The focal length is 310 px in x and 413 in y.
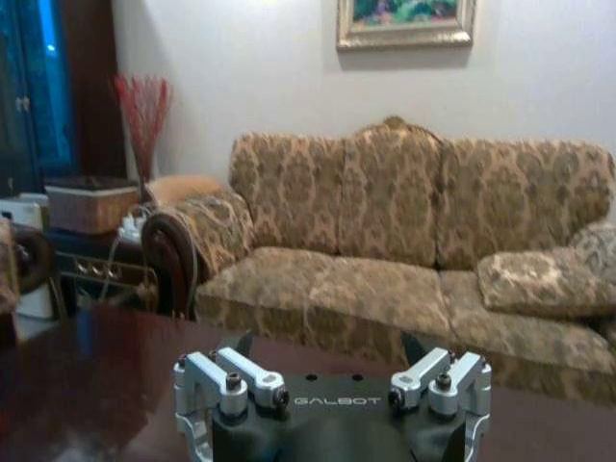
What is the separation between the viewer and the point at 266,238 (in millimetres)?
1902

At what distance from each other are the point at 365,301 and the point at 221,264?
739 mm

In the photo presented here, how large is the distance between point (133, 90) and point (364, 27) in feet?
5.411

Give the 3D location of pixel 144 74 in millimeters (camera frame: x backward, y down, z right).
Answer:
(-2430, -942, -1299)

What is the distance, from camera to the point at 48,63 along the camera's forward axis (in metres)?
2.211

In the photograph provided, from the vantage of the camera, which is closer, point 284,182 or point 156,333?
point 156,333

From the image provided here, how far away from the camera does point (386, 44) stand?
74.61 inches

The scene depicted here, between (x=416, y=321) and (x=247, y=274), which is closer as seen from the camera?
(x=416, y=321)

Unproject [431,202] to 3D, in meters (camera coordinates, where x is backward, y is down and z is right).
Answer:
(-1.667, -0.131, 0.646)

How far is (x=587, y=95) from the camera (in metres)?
1.658

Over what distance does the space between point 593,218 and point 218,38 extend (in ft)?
7.659

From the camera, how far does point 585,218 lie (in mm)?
1448

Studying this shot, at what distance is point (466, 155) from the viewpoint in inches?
63.45

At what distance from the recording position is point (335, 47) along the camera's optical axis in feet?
6.561

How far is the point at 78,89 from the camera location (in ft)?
7.223

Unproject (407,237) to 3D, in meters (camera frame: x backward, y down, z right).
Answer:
(-1.684, 0.008, 0.522)

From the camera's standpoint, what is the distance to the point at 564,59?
1665 millimetres

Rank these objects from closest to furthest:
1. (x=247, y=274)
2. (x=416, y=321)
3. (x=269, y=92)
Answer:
(x=416, y=321)
(x=247, y=274)
(x=269, y=92)

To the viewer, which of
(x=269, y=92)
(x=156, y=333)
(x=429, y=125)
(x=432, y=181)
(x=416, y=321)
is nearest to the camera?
(x=156, y=333)

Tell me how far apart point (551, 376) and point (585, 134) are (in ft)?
3.982

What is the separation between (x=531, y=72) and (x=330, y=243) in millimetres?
1320

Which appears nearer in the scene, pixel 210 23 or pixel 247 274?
pixel 247 274

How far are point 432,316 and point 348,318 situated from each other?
31.5cm
